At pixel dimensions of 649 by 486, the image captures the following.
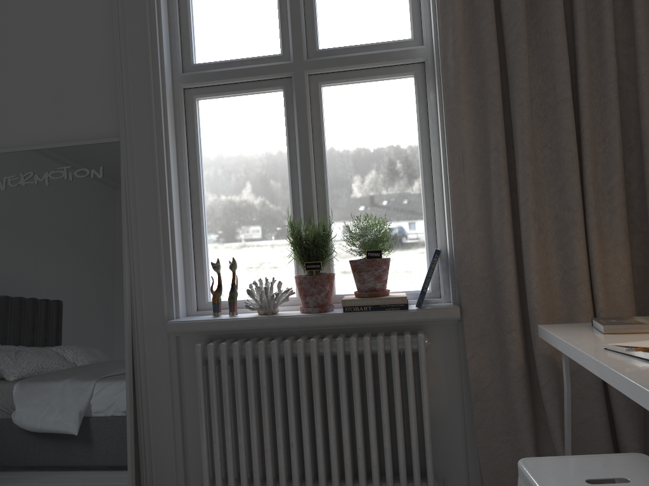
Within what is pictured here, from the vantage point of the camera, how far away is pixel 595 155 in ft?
6.16

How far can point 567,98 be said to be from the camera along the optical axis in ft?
6.12

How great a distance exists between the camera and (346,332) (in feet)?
6.91

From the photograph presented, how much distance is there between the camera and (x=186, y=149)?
7.49 feet

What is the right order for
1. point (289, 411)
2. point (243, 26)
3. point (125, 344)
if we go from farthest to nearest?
point (243, 26) > point (125, 344) > point (289, 411)

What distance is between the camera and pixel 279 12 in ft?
7.39

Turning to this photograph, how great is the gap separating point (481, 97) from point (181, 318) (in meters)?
1.38

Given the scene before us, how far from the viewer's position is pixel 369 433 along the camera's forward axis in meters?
2.09

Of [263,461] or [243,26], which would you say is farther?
[243,26]

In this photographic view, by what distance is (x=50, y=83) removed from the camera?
2.29 metres

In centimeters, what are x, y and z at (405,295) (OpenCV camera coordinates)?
(29, 20, 202)

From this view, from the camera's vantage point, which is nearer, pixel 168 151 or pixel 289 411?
pixel 289 411

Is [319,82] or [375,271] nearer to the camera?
[375,271]

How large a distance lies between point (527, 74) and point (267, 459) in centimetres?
160

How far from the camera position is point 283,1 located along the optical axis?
88.6 inches

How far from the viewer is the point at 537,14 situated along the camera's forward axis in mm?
1921

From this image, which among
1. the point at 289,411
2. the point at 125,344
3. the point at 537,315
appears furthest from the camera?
the point at 125,344

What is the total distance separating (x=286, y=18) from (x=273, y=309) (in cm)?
116

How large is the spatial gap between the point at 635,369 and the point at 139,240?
1.75 m

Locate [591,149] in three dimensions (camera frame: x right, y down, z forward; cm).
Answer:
(88, -30, 186)

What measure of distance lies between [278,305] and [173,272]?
44cm

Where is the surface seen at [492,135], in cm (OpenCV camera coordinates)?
(57, -36, 191)

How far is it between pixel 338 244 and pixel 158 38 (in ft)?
3.54
